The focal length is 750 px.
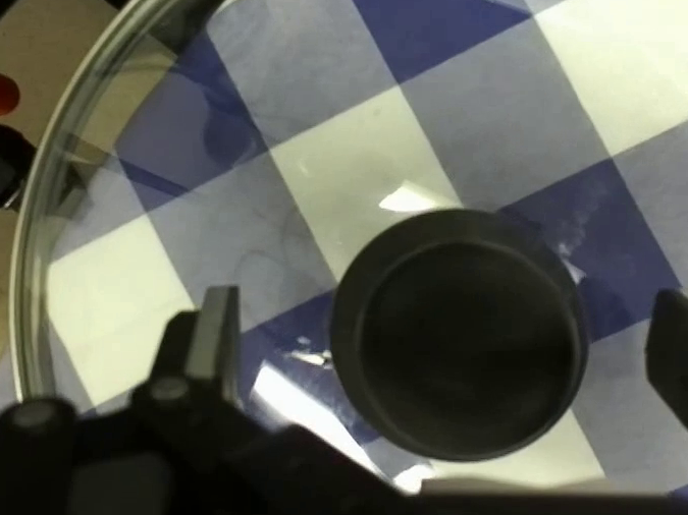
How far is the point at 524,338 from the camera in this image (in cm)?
16.2

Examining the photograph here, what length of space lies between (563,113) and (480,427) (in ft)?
0.305

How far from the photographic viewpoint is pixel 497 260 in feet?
0.529

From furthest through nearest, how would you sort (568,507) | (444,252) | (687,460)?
(687,460)
(444,252)
(568,507)

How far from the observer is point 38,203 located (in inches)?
8.88

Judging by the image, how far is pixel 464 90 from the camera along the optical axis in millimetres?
210

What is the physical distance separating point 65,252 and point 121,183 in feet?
0.094

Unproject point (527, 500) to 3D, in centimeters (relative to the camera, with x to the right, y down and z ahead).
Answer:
(2.3, 3.1, 9.9)

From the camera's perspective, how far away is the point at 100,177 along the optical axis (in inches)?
8.89

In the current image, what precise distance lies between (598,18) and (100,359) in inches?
6.89

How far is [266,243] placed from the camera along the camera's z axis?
220mm

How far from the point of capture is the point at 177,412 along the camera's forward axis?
0.109 metres

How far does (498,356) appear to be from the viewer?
16.3 cm

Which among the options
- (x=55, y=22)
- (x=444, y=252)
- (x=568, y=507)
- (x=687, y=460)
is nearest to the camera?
(x=568, y=507)

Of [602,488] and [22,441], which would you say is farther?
[602,488]

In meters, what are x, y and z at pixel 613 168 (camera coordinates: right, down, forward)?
(0.073, -0.024, 0.207)

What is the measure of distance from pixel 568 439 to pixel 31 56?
974mm

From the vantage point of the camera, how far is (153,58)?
22.1 cm

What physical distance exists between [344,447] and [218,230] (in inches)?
2.91

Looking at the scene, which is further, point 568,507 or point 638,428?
point 638,428

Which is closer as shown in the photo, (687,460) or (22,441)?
(22,441)

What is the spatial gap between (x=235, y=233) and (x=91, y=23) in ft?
2.882

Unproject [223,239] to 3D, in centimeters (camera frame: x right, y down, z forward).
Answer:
(-3.6, -0.5, 22.2)
